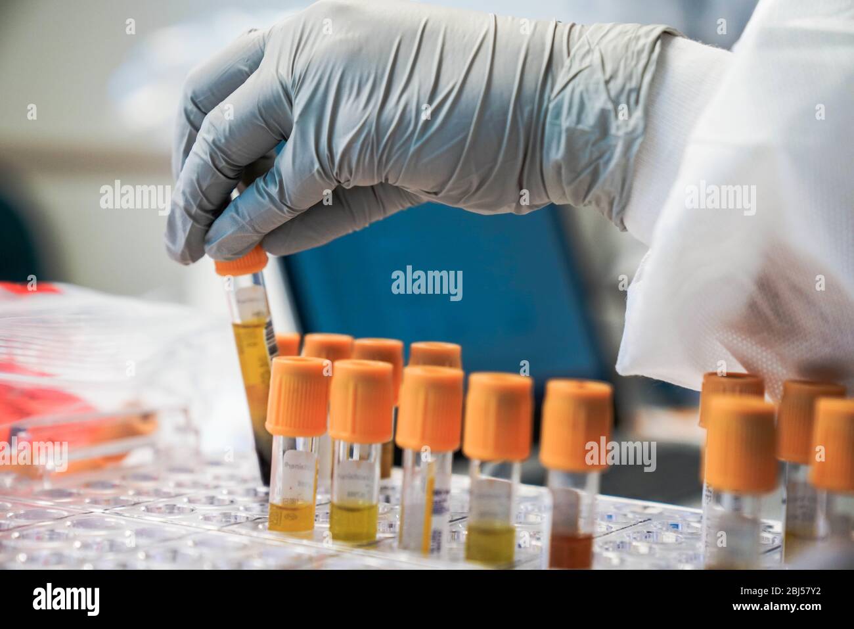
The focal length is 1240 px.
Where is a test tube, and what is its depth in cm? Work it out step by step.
Location: (252, 341)
Opposite edges: (244, 256), (265, 483)
Apparent size = √((265 - 244)² + (483 - 256)²) = 228 px
Actual size ≈ 7.2 cm
Depth = focal length × actual size / apparent size = 1240 × 7.2 / 228 = 39.2 cm
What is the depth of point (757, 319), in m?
0.338
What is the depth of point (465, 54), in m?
0.358
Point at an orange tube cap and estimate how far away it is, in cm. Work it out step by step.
Location: (740, 444)
Opposite edges: (737, 395), (745, 492)
Apparent size = √((745 - 737)² + (492 - 395)²) = 97 px
Actual size ≈ 2.3 cm
Depth = focal length × actual size / apparent size = 1240 × 2.3 / 97 = 29.4 cm
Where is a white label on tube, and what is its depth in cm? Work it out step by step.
Location: (420, 514)
Opposite edges: (418, 551), (435, 474)
Apparent size = √((435 - 418)² + (551 - 474)²) = 79 px
Actual size ≈ 2.0 cm
Depth = focal length × actual size / apparent size = 1240 × 2.0 / 79 = 31.4 cm
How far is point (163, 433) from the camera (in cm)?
43.5
